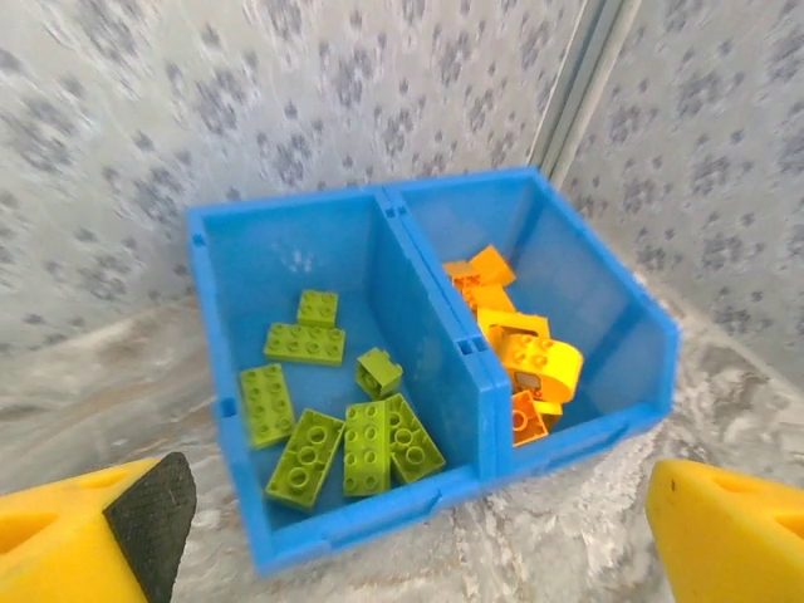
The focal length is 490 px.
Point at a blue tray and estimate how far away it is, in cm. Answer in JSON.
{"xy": [358, 534], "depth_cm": 30.4}
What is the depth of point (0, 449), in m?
0.34
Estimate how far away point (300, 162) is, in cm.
44.8
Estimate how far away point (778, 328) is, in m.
0.53
